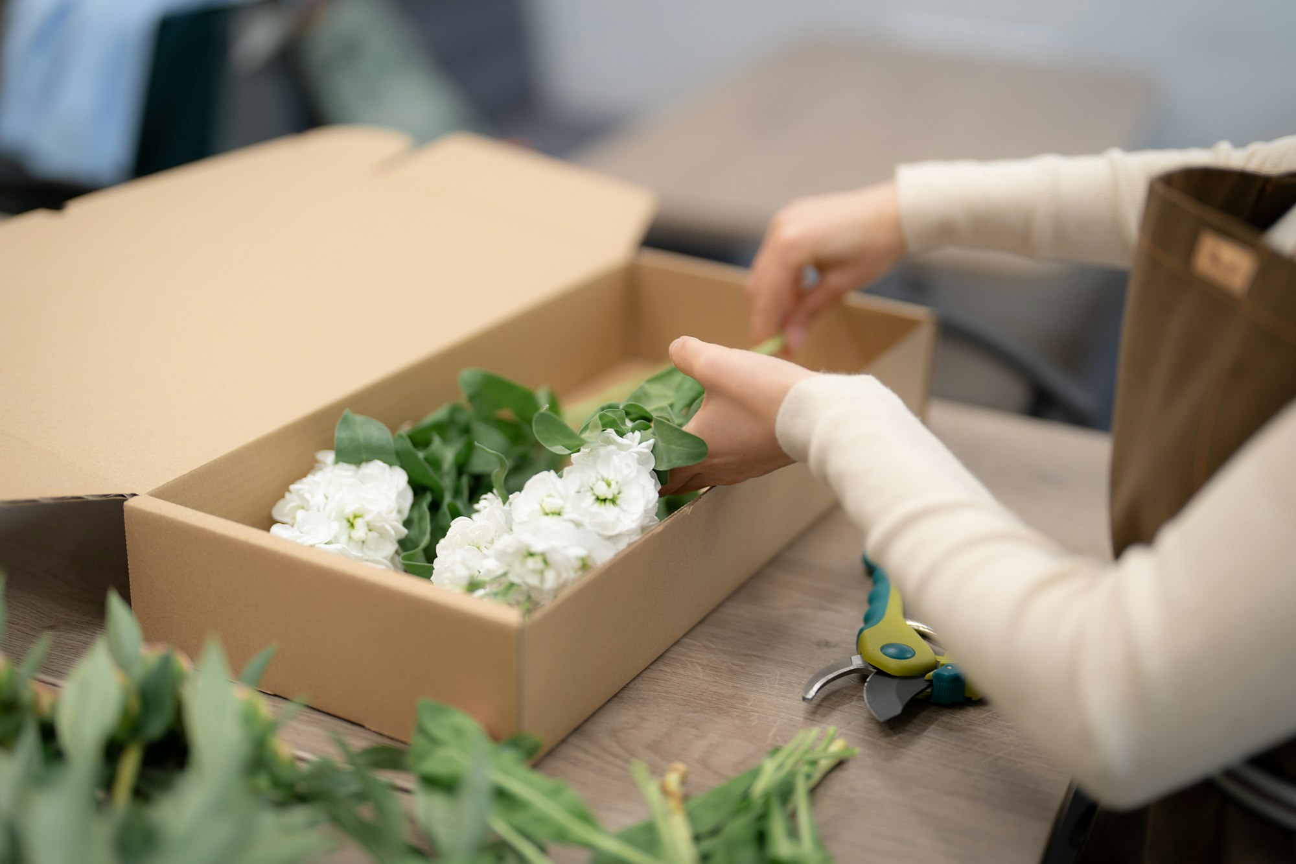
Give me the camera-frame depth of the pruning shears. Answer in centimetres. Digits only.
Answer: 92.9
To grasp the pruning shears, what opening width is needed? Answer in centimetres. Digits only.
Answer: 7.1
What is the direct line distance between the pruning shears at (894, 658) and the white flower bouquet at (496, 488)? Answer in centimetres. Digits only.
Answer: 25.3
